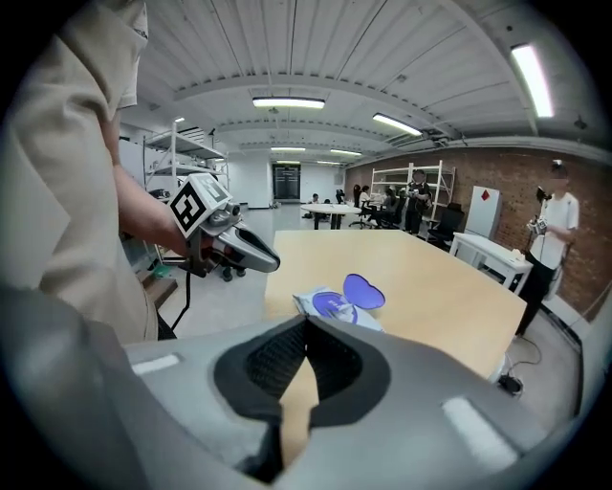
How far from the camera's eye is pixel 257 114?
2.702 meters

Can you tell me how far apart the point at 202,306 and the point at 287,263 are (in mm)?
1297

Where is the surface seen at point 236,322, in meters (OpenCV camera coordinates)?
(-0.625, 0.698, 1.104)

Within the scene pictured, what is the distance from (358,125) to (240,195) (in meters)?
4.959

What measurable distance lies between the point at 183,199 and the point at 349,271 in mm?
515

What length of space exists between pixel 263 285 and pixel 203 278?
832mm

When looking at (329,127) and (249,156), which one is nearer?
(329,127)

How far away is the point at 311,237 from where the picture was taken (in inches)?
33.92

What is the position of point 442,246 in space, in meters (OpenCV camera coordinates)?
(3.123, 0.058, 2.622)

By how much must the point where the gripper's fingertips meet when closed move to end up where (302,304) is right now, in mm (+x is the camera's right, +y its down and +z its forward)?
(-4, 86, 209)

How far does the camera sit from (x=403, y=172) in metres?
3.797

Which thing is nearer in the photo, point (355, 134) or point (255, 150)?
point (355, 134)

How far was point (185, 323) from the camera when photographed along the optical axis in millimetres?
976

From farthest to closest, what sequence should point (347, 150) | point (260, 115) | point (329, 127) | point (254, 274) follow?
point (347, 150) > point (329, 127) > point (260, 115) > point (254, 274)

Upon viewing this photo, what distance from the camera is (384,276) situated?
0.485 m

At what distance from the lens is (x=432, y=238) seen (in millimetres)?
2926

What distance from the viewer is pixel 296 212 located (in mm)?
5474

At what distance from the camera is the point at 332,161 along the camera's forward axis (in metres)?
5.149

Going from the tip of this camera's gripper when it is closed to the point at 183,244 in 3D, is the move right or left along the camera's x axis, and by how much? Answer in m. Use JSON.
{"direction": "left", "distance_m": 0.196}

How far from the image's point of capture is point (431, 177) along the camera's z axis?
10.092ft

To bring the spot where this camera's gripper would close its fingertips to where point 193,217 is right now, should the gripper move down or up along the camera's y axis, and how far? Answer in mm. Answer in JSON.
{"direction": "up", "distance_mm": 90}

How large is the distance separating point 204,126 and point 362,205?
14.988 ft

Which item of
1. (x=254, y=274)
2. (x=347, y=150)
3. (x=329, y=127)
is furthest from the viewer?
(x=347, y=150)

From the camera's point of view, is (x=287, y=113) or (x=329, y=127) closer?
(x=287, y=113)

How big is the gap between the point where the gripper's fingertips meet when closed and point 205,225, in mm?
179

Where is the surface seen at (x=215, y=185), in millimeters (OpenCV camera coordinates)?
(-164, -105, 222)

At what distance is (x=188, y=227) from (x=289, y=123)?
4.482m
